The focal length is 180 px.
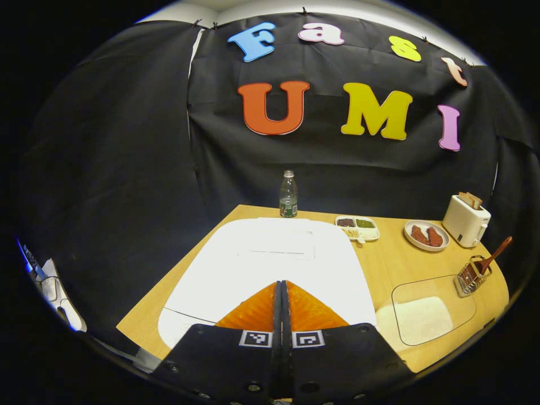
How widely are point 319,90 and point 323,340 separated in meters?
0.829

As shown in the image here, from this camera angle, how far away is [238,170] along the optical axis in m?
0.821

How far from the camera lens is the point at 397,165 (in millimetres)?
667

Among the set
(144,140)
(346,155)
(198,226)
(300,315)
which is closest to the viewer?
(300,315)

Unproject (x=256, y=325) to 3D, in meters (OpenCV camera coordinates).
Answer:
(-0.010, 0.081, 0.082)

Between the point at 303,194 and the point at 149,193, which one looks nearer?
the point at 149,193

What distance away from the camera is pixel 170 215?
2.480 ft

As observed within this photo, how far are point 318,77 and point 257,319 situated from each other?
0.855 meters

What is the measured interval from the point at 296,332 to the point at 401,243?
1.862ft

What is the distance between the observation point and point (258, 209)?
2.575ft

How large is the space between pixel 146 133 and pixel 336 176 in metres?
0.857

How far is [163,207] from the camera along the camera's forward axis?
717mm

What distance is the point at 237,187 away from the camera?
86.6 cm

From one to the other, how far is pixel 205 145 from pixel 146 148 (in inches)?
11.66

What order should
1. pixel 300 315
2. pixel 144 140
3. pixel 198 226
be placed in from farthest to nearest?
pixel 198 226
pixel 144 140
pixel 300 315

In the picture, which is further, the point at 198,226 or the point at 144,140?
the point at 198,226

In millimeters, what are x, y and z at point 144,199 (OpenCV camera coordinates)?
(-533, -15, 623)

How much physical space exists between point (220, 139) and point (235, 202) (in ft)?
1.184

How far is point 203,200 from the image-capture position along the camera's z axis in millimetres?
928

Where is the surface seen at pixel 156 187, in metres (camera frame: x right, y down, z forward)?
(-0.497, -0.075, 0.670)

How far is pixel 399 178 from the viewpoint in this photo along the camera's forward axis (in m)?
0.688

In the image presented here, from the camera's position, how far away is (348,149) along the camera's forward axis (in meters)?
0.698

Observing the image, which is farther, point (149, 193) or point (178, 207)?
point (178, 207)
